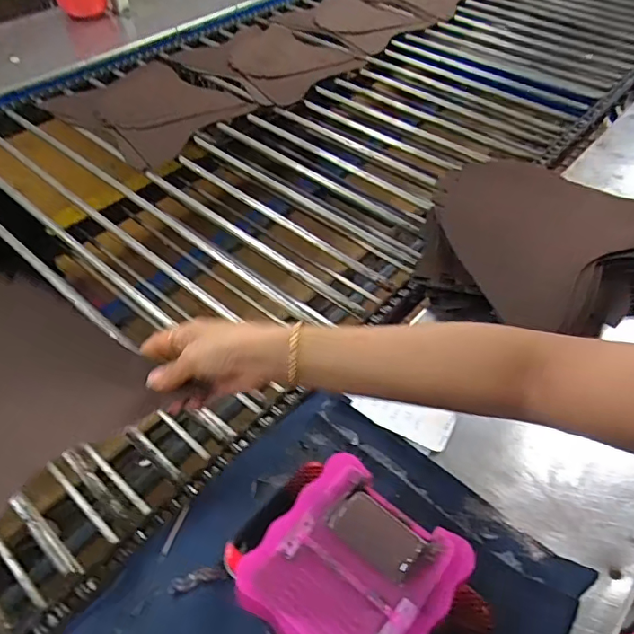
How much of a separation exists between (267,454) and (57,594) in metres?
0.204

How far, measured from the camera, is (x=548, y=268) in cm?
62.5

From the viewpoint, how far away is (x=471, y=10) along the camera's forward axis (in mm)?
1273

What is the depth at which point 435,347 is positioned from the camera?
39.4cm

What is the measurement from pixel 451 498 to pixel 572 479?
12.0cm

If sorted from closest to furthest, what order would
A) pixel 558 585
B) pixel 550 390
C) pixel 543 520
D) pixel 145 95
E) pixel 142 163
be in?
1. pixel 550 390
2. pixel 558 585
3. pixel 543 520
4. pixel 142 163
5. pixel 145 95

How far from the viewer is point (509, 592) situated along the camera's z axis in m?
0.403

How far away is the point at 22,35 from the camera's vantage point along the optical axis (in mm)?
1161

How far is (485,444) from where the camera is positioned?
498mm

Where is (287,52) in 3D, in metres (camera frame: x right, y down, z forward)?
(-0.067, -0.603, 1.172)

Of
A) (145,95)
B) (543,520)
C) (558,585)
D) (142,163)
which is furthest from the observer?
(145,95)

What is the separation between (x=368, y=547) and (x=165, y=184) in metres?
0.646

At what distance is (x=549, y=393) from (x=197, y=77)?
3.085 feet

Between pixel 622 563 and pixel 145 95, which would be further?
pixel 145 95

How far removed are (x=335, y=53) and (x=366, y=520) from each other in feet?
3.459

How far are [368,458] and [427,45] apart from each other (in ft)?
3.349

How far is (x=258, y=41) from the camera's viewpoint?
118.0 centimetres

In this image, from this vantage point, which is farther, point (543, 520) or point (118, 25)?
point (118, 25)

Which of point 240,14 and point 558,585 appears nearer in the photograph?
point 558,585

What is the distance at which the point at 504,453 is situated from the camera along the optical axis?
494mm

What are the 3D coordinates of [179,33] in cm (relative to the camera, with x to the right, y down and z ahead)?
(-30.4, -62.4, 113.2)

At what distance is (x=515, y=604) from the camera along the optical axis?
1.296 ft

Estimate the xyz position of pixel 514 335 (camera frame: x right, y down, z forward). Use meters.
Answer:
(0.148, 0.014, 0.387)
